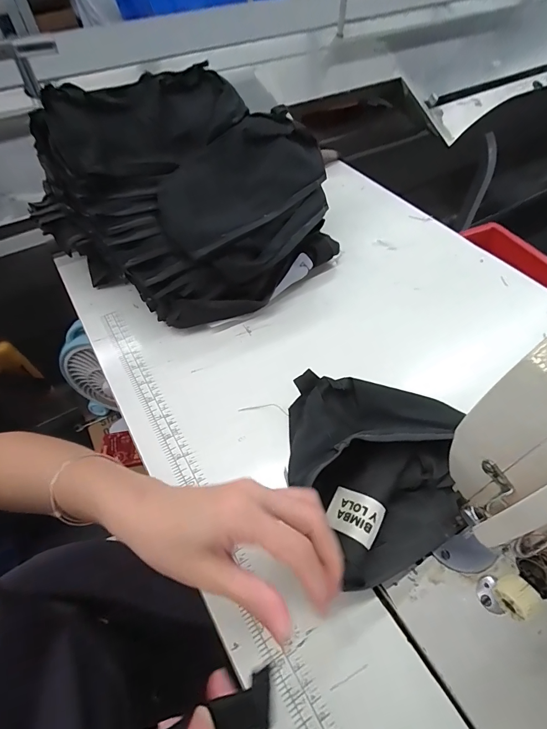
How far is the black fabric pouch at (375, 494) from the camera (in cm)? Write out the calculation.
Opposite edges: (357, 378), (357, 590)
True size ≈ 18.1 cm
Apparent size = 590 − 378 = 212 px
Focal length ≈ 370 px
Distance = focal length × true size ÷ apparent size = 370 × 18.1 ÷ 212 = 31.6 cm
